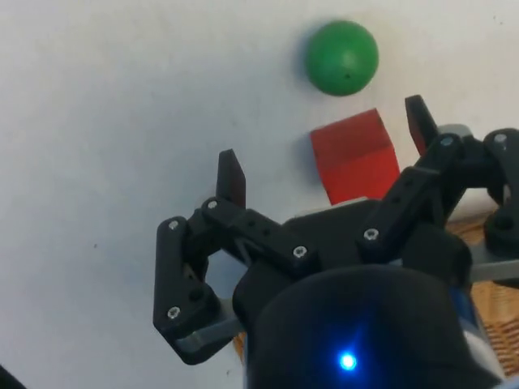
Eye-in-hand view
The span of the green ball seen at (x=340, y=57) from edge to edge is 4.3 cm.
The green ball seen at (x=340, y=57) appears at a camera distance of 28.0 cm.
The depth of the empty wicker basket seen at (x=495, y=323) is 48.3 cm.
